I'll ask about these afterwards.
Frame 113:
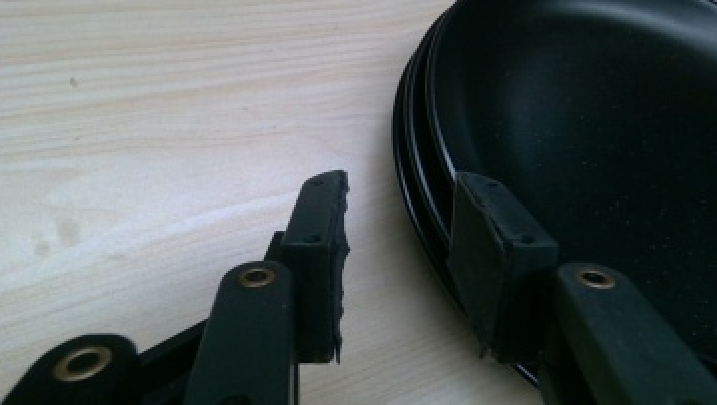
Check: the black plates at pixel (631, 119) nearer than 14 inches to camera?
Yes.
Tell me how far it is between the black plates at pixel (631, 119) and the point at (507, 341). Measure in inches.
The distance is about 6.6 inches.
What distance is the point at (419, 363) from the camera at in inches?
Estimated at 6.1 inches.
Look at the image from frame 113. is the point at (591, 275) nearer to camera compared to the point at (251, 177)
Yes.
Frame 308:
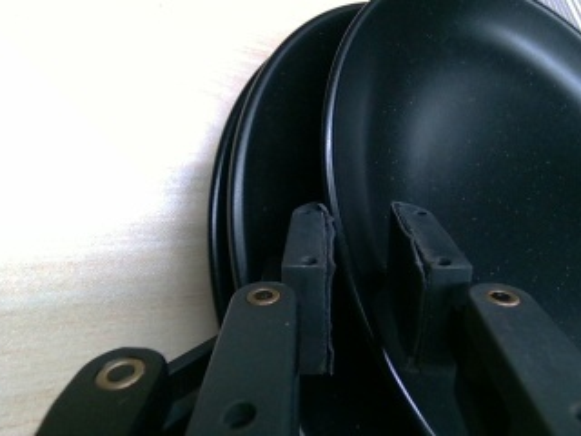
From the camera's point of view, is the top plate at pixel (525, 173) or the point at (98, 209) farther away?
The top plate at pixel (525, 173) is farther.
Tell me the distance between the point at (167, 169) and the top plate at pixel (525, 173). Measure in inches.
Somewhere around 6.1 inches.
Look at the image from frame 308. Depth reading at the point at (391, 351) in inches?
Looks like 3.4 inches.
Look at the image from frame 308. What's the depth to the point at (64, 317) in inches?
Maybe 4.2 inches.
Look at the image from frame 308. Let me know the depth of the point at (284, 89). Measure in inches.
Roughly 4.6 inches from the viewpoint.
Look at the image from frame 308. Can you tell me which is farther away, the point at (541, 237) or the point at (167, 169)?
The point at (541, 237) lies farther out.
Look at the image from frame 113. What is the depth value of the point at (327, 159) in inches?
I'd say 7.3 inches.
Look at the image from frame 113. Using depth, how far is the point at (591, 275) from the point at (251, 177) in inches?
Close to 5.3 inches.
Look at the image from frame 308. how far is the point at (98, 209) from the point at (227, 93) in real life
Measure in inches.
That's roughly 2.6 inches.
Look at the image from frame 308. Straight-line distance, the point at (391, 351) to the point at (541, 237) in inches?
It's about 4.7 inches.
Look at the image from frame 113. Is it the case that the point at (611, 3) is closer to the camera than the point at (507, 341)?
No.
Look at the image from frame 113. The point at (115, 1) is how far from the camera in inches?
It's about 8.1 inches away.
